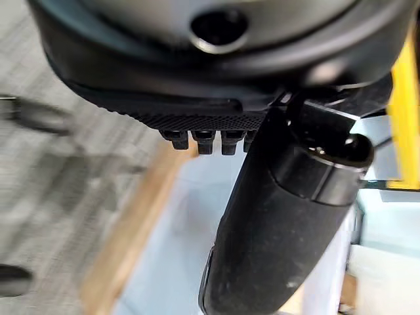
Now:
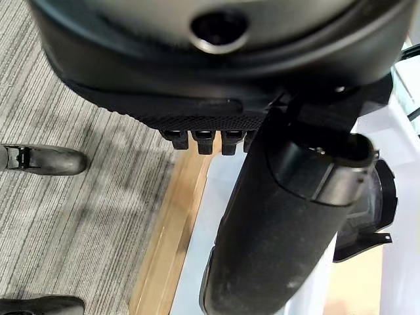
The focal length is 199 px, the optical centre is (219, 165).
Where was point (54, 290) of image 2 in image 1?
[4, 261]
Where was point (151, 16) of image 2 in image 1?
on the gripper
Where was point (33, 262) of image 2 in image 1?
out of view
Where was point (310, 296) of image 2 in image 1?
hidden
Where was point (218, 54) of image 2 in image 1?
on the gripper
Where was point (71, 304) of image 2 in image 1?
[19, 278]
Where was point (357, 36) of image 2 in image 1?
on the gripper
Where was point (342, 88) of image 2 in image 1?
on the gripper
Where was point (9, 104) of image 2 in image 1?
out of view
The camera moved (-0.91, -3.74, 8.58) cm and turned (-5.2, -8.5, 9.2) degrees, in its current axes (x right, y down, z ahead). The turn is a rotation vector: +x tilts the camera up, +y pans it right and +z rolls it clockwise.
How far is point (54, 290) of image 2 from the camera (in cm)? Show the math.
Same point in image 1: (4, 261)
Lens distortion: too large to triangulate
Depth ≈ 45.2 cm
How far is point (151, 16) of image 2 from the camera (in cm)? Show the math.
Same point in image 1: it moves with the camera, so can't triangulate
Depth ≈ 4.4 cm
